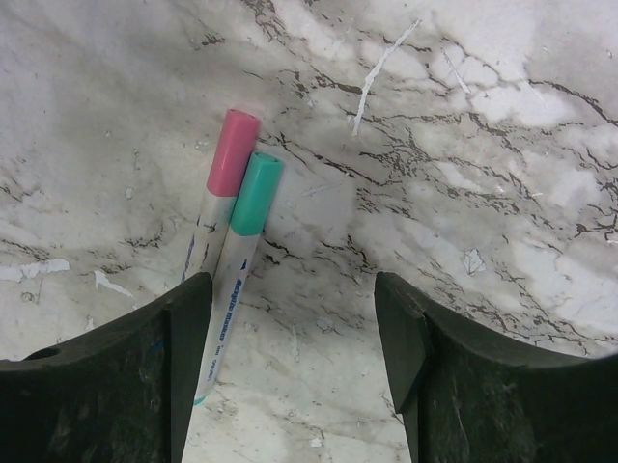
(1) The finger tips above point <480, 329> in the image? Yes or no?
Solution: Yes
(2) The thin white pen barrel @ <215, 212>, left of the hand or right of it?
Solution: Left
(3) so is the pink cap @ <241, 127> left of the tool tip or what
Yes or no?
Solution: Yes
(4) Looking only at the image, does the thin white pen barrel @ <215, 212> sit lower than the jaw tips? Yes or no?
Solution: No
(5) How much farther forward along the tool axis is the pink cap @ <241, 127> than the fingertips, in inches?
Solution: About 1.3 inches
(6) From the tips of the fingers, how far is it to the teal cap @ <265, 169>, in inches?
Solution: About 1.7 inches
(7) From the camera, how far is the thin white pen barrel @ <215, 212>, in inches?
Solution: About 5.6 inches
